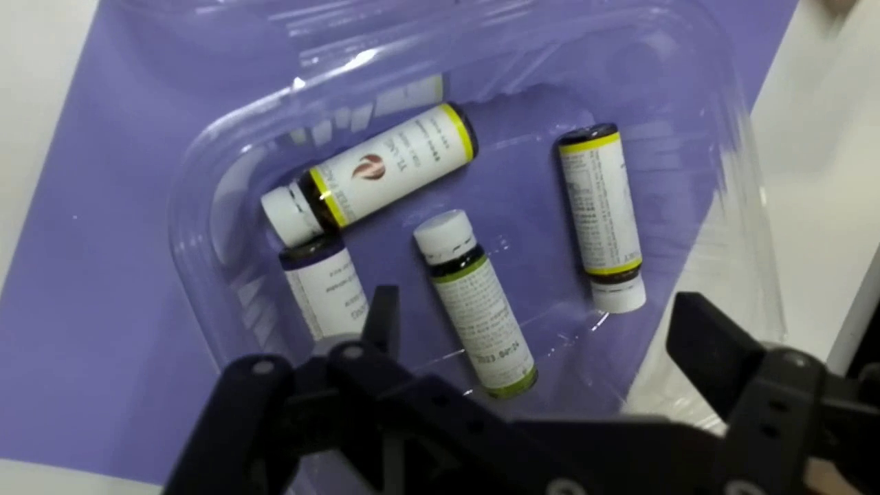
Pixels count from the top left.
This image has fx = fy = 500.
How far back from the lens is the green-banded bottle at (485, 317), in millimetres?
Roughly 197 millimetres from the viewpoint.
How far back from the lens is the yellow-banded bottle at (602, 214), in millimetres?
Roughly 206 millimetres from the viewpoint.
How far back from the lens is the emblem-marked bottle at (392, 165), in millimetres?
Roughly 180 millimetres from the viewpoint.
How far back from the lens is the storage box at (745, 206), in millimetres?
Roughly 252 millimetres from the viewpoint.
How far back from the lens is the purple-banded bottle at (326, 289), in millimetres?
Roughly 181 millimetres from the viewpoint.
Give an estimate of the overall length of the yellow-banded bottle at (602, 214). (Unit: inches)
Roughly 3.2 inches.
